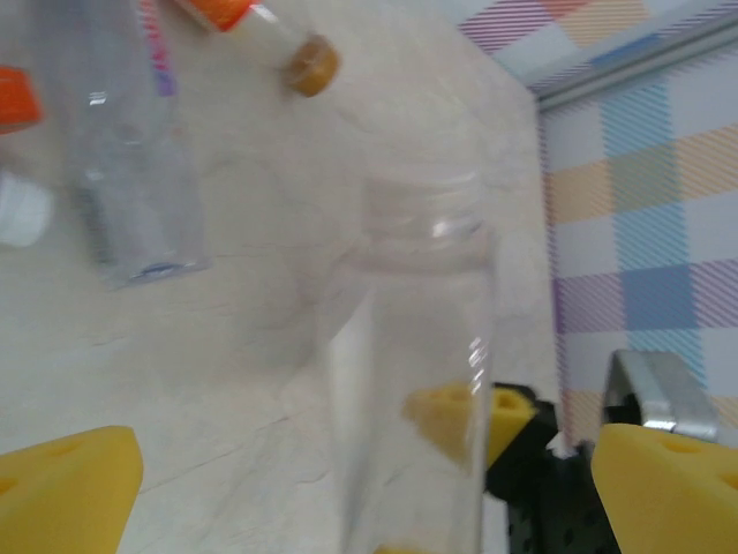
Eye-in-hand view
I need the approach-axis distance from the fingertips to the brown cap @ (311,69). Roughly 26.1cm ahead of the tips.
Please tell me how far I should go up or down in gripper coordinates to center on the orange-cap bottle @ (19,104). Go 5.6cm up.
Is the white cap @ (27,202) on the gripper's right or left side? For the white cap @ (27,202), it's left.
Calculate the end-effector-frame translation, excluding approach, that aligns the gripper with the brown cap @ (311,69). Move 3.4cm to the left and 6.5cm up.
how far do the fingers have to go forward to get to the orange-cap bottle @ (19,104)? Still 12.9cm.
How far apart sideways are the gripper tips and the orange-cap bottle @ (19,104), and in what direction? My estimate is 14.1cm to the left.
